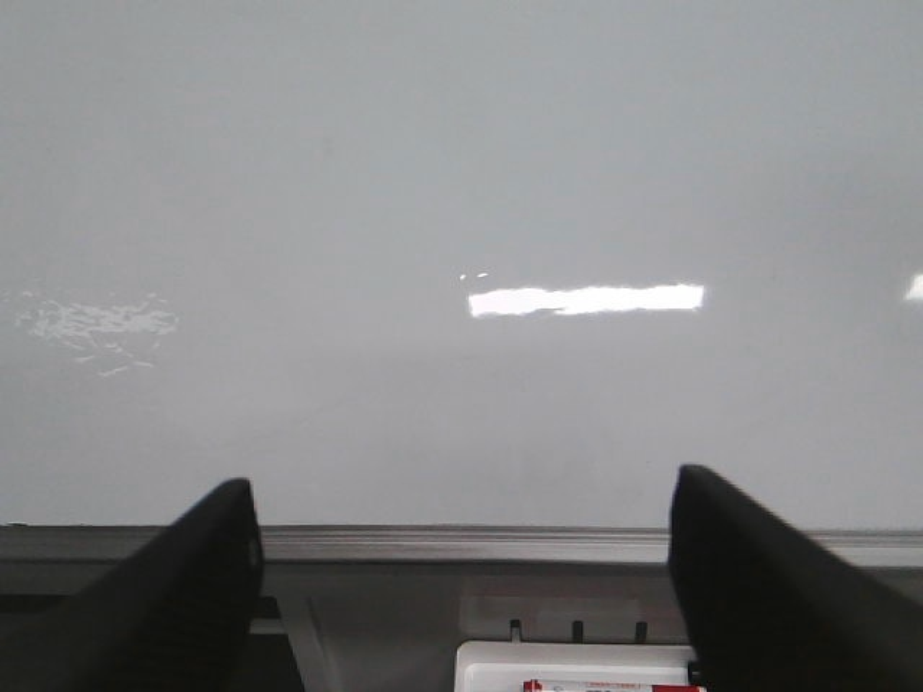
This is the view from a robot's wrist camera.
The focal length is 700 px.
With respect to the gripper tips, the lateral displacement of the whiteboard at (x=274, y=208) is 10 cm left.
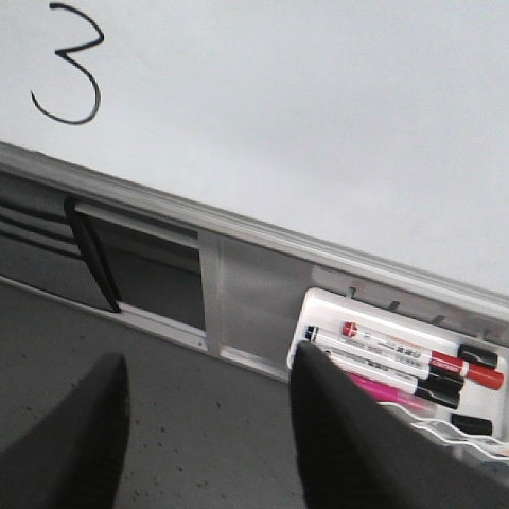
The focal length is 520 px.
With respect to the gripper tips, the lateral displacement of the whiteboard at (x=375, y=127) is 10 cm right.
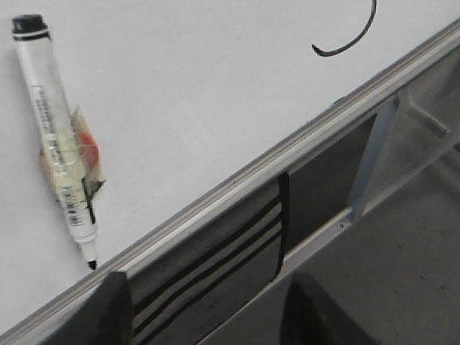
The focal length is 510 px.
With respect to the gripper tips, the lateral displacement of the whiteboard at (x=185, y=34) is 1 cm left.
